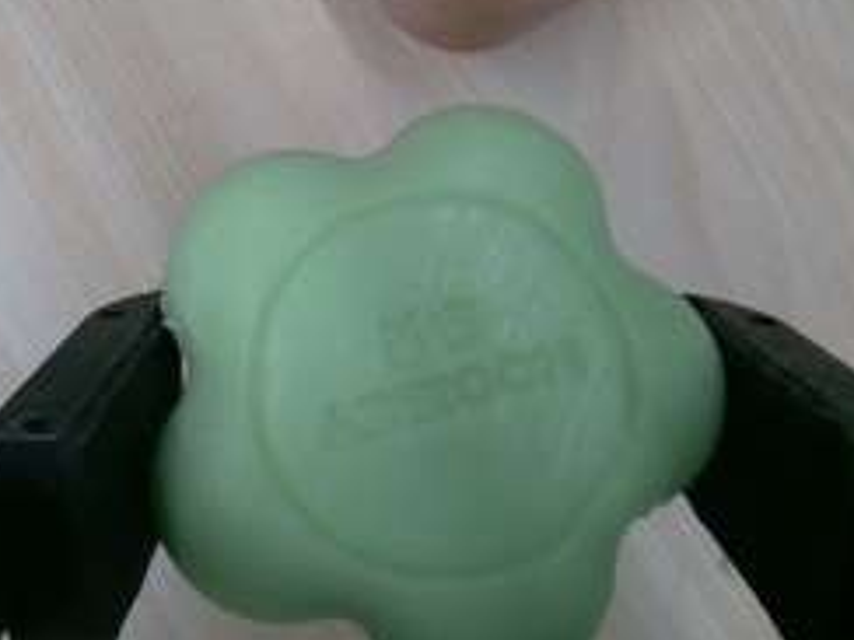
Looking through the camera, the green flower-shaped soap at column 449, row 410 is about 0.070 metres away.
The true width of the green flower-shaped soap at column 449, row 410 is 0.057 metres.
